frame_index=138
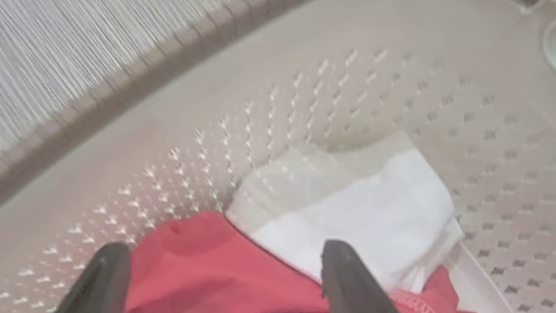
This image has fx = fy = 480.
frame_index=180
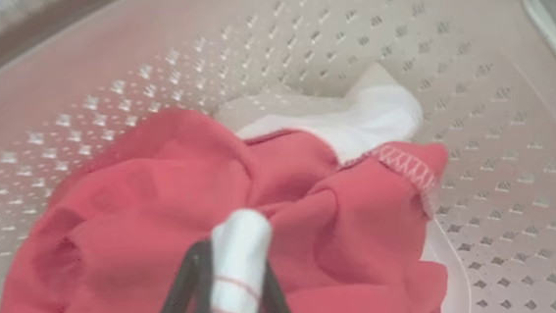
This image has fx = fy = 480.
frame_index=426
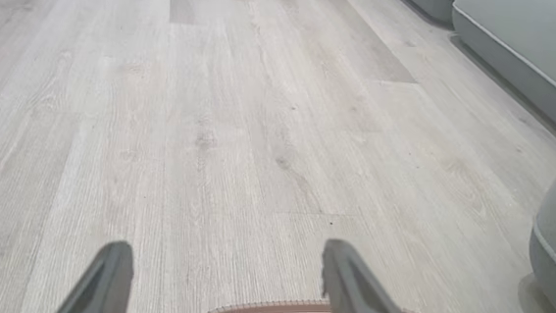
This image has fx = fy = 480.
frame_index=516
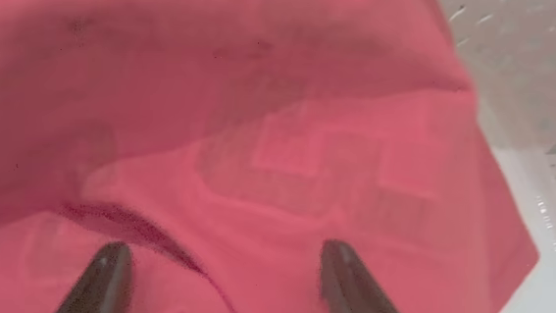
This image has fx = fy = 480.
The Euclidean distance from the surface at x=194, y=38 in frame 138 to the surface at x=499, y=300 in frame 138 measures 22 centimetres.
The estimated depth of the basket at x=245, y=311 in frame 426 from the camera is 49 centimetres.
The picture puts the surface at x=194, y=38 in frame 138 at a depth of 17 centimetres.
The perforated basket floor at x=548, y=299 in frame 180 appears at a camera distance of 22 centimetres.
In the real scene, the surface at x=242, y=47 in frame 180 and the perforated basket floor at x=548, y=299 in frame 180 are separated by 18 centimetres, point to point.
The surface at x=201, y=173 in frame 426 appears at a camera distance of 94 centimetres.
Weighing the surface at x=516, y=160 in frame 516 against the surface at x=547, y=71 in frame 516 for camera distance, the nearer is the surface at x=547, y=71 in frame 516.
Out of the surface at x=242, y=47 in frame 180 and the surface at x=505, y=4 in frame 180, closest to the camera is the surface at x=505, y=4 in frame 180.
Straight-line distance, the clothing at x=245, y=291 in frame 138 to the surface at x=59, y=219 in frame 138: 8 centimetres.
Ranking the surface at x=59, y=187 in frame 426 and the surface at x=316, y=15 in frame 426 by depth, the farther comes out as the surface at x=316, y=15 in frame 426.
